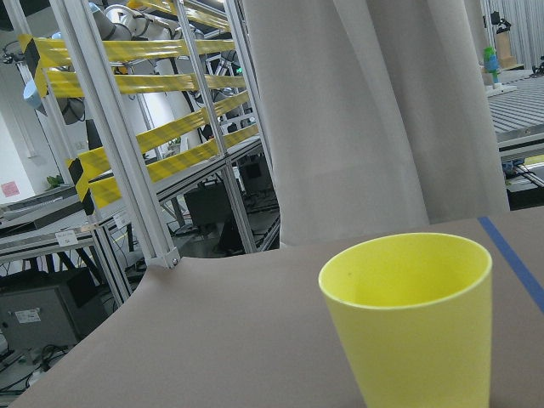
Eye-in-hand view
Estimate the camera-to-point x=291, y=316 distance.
42.0 cm
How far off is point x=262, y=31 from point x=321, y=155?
22.8 cm
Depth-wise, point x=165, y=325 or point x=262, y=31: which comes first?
point x=165, y=325
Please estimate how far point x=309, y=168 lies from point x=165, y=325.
36.1 cm
